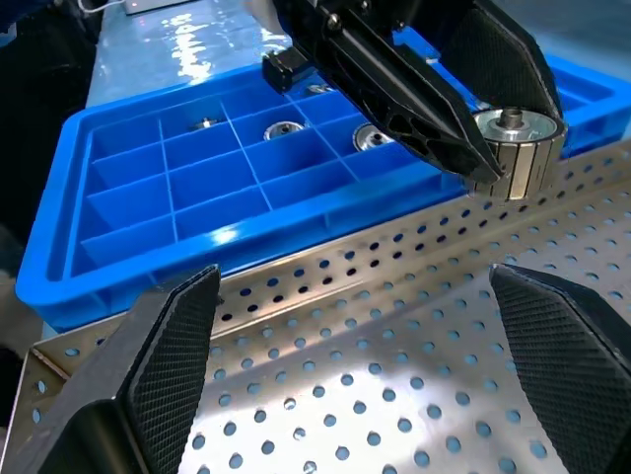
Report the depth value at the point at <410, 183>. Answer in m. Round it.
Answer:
0.20
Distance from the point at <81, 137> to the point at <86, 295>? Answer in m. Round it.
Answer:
0.19
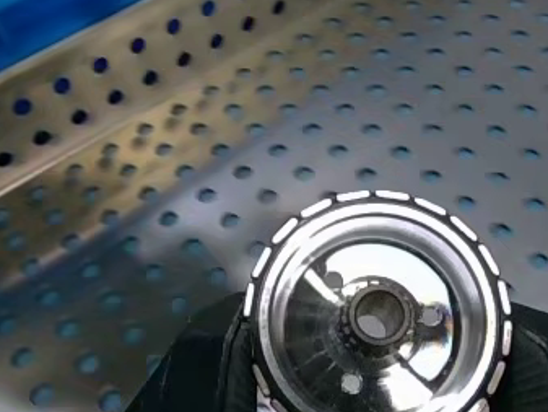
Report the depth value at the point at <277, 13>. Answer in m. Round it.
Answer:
0.26
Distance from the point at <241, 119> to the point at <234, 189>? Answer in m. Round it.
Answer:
0.03
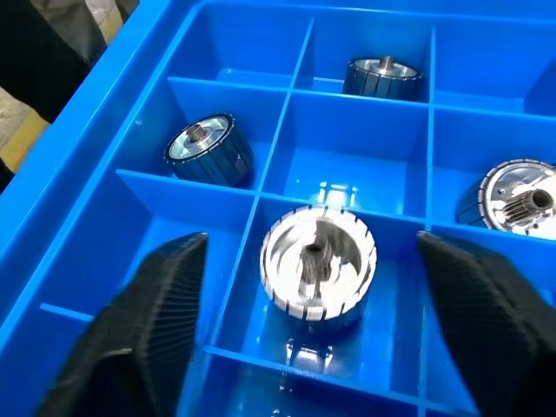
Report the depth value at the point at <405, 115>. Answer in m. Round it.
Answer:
0.13
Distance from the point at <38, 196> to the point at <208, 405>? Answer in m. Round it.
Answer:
0.08
